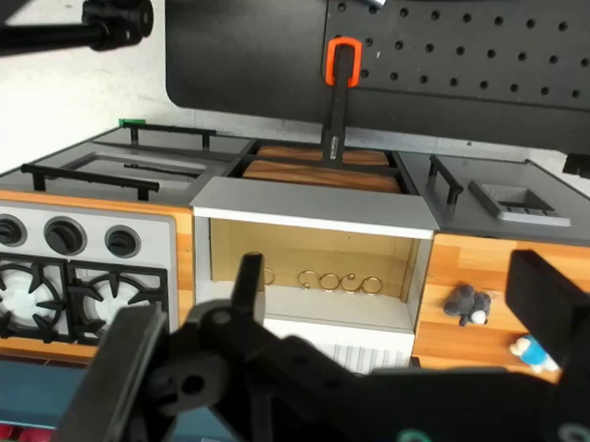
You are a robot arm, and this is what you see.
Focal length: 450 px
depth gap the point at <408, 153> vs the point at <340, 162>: 63.2 cm
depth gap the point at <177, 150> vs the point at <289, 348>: 89.3 cm
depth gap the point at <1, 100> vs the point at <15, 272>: 55.2 cm
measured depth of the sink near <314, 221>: 62.3 cm
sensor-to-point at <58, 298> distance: 66.4 cm
